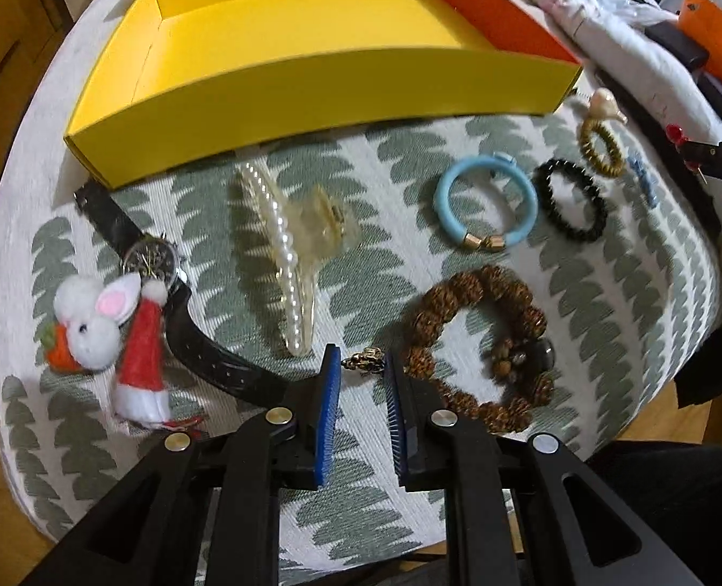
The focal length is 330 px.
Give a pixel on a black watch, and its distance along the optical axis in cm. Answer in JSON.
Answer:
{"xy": [152, 258], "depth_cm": 15.5}

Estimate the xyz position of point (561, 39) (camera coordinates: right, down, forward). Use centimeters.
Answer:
(26.8, -32.8, 28.0)

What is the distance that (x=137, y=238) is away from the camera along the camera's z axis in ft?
0.520

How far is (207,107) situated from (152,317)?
0.107 metres

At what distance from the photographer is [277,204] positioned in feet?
0.515

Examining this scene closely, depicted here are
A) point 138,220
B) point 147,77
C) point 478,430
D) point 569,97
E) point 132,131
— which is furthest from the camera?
point 569,97

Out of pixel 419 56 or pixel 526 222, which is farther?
pixel 526 222

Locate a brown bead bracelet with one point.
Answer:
(479,341)

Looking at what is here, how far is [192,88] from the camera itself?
12.1cm

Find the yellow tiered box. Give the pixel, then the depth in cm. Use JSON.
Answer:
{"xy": [302, 62], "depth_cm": 12.8}

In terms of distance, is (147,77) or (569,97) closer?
(147,77)

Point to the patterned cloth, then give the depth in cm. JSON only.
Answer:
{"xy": [383, 513], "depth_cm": 14.2}

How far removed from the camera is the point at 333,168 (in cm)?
18.7

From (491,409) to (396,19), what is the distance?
315 mm

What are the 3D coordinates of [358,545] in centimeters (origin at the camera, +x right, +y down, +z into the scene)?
(-0.1, 13.2, 13.6)

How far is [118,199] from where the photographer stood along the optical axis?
16.2 centimetres

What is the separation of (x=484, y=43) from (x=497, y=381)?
0.286 m

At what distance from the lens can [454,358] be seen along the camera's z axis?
0.562ft

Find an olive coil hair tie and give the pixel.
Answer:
[600, 148]

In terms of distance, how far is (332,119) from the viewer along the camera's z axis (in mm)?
172

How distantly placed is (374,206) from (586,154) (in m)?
0.188

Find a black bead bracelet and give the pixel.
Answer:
(571, 207)

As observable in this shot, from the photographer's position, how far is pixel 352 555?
0.442 feet
